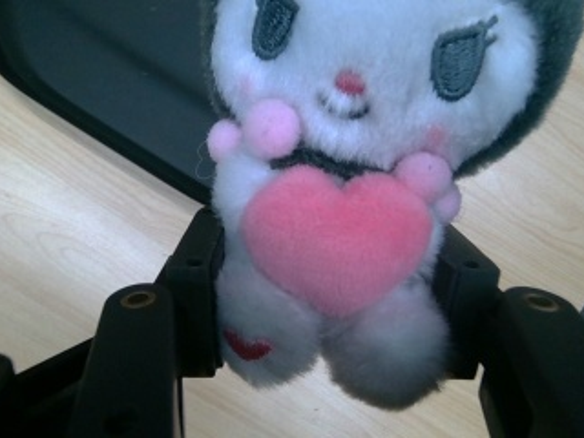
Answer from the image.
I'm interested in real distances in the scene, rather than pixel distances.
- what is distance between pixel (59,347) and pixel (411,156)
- 33.0 centimetres
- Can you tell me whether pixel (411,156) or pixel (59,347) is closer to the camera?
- Pixel (411,156)
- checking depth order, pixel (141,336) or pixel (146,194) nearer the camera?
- Pixel (141,336)
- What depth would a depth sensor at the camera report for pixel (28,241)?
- 30.0 centimetres
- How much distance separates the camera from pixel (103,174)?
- 29.9 centimetres
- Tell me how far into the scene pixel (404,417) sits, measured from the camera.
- 32.0 centimetres
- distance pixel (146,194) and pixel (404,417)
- 27.1 centimetres
